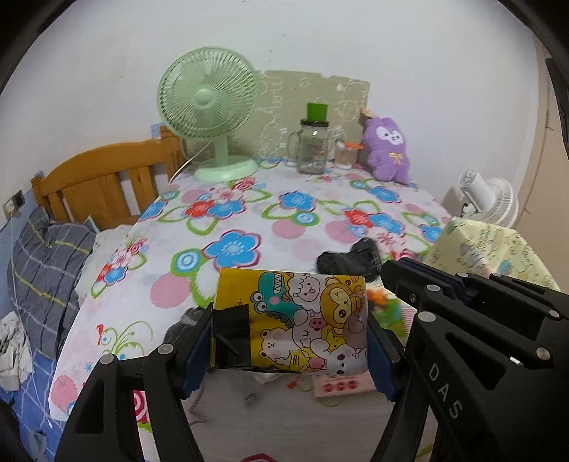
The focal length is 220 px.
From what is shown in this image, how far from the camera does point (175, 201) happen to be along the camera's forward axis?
0.417 metres

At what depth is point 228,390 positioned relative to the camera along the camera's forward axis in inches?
6.23

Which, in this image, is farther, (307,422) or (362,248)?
(362,248)

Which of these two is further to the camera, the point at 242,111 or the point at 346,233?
the point at 242,111

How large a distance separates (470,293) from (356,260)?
156 mm

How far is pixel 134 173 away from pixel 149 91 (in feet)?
0.949

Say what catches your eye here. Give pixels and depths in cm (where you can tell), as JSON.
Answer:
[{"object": "flower-patterned tablecloth", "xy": [249, 213], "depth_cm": 38.1}, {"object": "grey checked pillow", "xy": [46, 263]}]

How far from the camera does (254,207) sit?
399 mm

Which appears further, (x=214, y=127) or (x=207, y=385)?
(x=214, y=127)

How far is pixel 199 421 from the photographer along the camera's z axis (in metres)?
0.131

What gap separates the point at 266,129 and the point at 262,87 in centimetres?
13.6

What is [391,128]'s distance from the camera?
531mm

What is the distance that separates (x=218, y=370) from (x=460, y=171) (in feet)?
3.373

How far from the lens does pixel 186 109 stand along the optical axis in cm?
33.7

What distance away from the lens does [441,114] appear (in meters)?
0.526

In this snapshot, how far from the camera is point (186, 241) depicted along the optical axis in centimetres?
31.5

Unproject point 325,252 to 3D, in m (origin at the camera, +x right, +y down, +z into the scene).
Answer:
(0.041, 0.004, 0.231)

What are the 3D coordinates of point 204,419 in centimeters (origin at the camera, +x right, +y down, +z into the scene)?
(-7.0, 14.4, 13.3)
